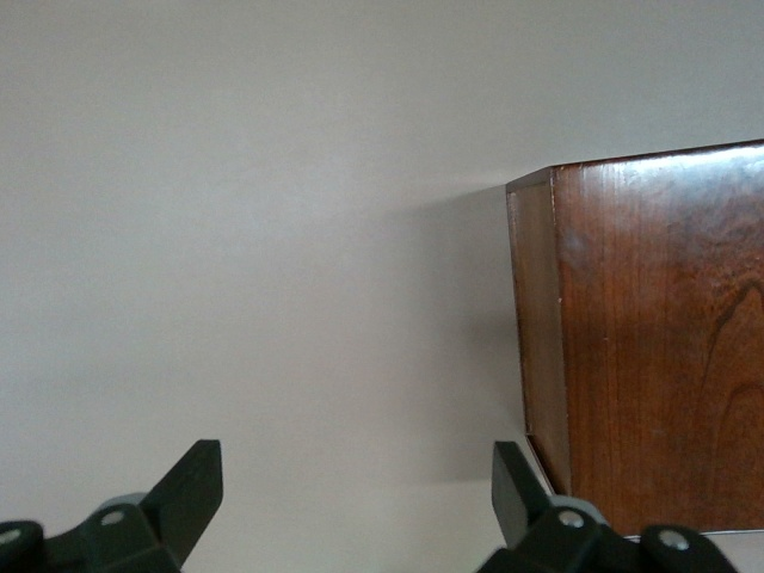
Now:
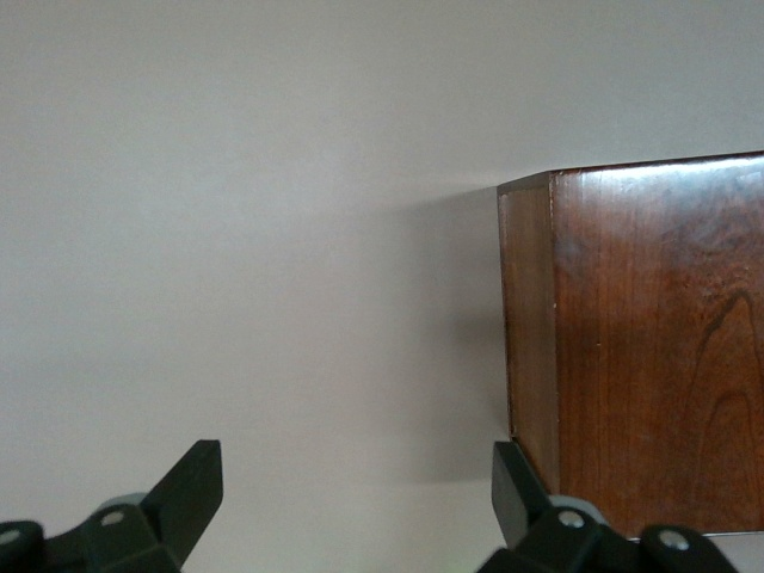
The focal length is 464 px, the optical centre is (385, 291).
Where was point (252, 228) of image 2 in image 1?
[266, 233]
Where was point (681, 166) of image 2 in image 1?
[684, 157]
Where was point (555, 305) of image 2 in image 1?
[560, 299]
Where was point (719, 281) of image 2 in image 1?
[728, 271]
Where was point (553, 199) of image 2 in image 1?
[554, 195]
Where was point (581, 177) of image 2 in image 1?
[583, 171]
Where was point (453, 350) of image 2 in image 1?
[466, 349]
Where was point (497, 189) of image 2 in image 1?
[505, 187]
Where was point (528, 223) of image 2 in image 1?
[534, 220]
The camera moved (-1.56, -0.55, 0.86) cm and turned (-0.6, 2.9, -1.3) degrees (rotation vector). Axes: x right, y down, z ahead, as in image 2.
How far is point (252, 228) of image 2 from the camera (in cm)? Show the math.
Match in image 1: (266, 233)
Lens distortion: small
With the camera's turn undone = (266, 233) rotated by (0.6, -2.9, 1.3) degrees = (242, 224)
Shift in x = 242 - 252 = -10 px
Pixels from centre = 242 - 385 = -143 px
Depth = (focal length * move right - pixels from centre * move ahead) / shift = (464 * (-1.56) - (-143) * 0.86) / (-10) = (-723.84 - (-122.98)) / (-10) = -600.86 / (-10) = 60.1 cm
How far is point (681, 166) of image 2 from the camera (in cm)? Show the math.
Match in image 1: (684, 157)
Lens distortion: small
With the camera's turn undone = (684, 157) rotated by (0.6, -2.9, 1.3) degrees = (655, 162)
Shift in x = 655 - 681 = -26 px
Pixels from centre = 655 - 385 = 270 px
Depth = (focal length * move right - pixels from centre * move ahead) / shift = (464 * (-1.56) - 270 * 0.86) / (-26) = (-723.84 - 232.2) / (-26) = -956.04 / (-26) = 36.8 cm
